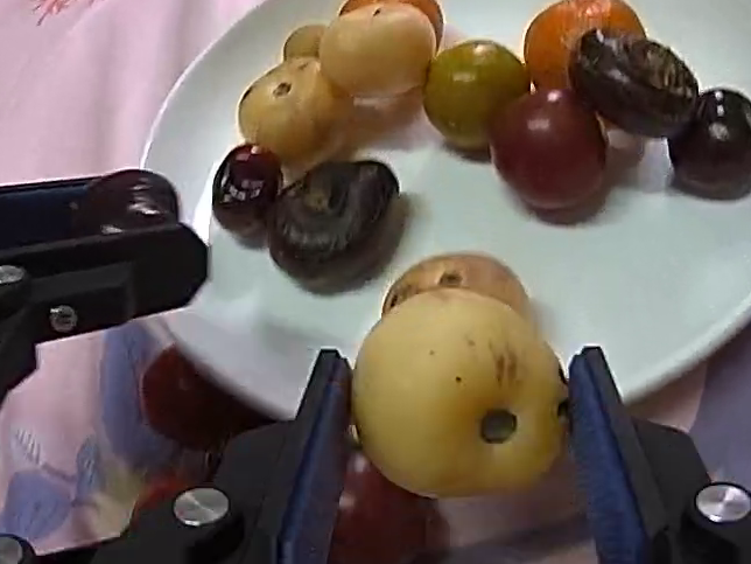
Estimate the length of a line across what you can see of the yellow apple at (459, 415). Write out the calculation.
Physical size: about 3.5 cm
Endpoints: (459, 286), (459, 498)
Apparent size = 498 - 286 = 212 px
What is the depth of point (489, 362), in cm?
10.9
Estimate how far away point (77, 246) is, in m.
0.12
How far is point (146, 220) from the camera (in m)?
0.15
